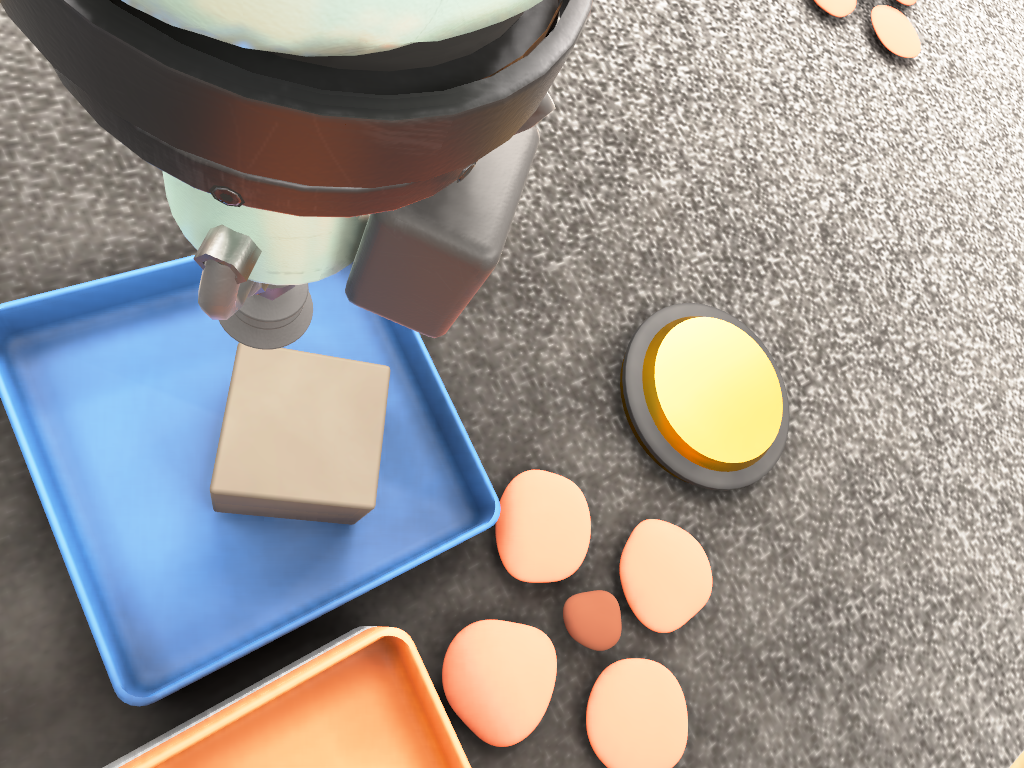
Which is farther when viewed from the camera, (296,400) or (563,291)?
(563,291)

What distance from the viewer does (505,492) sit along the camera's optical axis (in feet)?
1.105

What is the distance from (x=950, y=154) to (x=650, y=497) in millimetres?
437

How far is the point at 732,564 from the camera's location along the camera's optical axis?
0.380 m

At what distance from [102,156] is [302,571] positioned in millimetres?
215

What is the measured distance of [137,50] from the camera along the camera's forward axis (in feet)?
0.201

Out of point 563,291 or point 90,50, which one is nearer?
point 90,50

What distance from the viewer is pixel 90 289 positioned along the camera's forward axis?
278mm

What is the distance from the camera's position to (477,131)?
0.255ft

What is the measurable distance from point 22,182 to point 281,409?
0.169m

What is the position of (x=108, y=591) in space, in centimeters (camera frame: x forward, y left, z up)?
(27.0, 15.7, -8.1)

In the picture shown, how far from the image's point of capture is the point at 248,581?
0.289m

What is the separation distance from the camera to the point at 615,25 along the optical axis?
0.479 m

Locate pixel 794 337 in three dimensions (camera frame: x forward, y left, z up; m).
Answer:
(0.450, -0.184, 0.030)

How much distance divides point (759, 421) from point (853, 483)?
9.1 centimetres

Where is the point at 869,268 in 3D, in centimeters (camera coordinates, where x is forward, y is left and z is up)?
(49.7, -25.7, 8.3)

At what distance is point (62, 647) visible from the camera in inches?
10.33

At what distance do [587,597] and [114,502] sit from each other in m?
0.210

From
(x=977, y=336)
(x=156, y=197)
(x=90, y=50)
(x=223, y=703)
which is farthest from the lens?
(x=977, y=336)

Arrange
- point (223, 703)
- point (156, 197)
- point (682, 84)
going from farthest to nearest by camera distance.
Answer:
point (682, 84) > point (156, 197) > point (223, 703)

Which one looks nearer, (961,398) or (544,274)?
(544,274)

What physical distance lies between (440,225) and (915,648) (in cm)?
42.9

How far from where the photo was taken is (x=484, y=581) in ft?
1.076
